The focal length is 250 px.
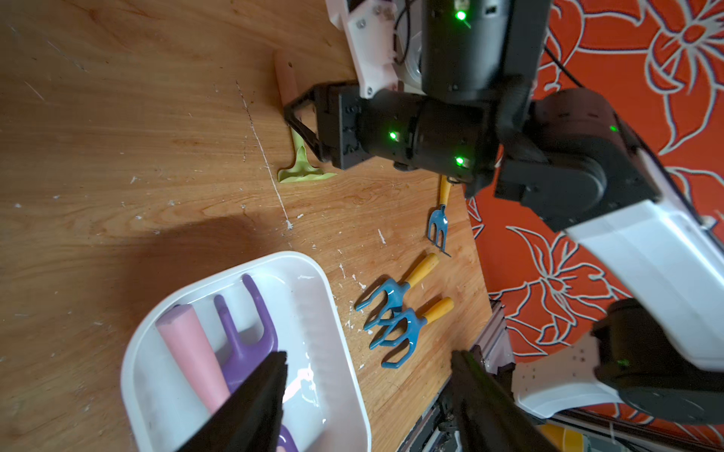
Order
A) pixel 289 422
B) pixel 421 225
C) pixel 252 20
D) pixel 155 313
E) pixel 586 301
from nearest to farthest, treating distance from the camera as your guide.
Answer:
pixel 155 313, pixel 289 422, pixel 252 20, pixel 421 225, pixel 586 301

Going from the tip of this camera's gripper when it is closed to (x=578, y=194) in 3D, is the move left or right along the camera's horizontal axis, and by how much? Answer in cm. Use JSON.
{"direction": "right", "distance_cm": 13.0}

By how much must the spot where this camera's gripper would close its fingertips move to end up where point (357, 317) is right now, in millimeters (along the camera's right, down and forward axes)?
(-12, 86, 280)

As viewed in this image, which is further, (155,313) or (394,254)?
(394,254)

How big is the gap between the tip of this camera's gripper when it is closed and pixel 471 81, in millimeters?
155

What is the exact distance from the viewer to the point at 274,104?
1.107ft

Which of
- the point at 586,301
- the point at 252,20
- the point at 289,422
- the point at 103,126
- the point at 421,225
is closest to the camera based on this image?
the point at 103,126

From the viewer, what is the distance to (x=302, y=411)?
0.291 metres

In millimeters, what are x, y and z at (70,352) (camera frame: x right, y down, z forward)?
(-214, 91, 183)

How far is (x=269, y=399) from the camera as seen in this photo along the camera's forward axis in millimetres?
81

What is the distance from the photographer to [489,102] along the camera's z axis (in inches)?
6.22

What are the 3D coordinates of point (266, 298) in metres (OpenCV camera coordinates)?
(-0.111, 0.083, 0.281)

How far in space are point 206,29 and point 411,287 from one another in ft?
1.517

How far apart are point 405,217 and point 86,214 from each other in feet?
1.393

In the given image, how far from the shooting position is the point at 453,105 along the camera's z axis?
183mm

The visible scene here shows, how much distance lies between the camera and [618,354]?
272mm

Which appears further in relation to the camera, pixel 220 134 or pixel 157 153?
pixel 220 134

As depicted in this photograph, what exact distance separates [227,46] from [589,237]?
404 mm

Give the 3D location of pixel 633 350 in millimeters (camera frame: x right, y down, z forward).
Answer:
(270, 125, 255)

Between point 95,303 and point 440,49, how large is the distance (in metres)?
0.302

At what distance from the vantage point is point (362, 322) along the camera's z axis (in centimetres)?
38.0

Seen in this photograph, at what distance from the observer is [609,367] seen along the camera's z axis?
0.287 metres

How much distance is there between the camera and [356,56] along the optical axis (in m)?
0.210

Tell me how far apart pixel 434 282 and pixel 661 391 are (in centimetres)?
32.5

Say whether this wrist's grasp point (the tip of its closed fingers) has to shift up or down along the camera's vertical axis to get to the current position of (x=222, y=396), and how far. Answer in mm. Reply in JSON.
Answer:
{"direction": "down", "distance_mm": 90}

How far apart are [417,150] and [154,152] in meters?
0.243

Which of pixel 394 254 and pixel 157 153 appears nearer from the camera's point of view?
pixel 157 153
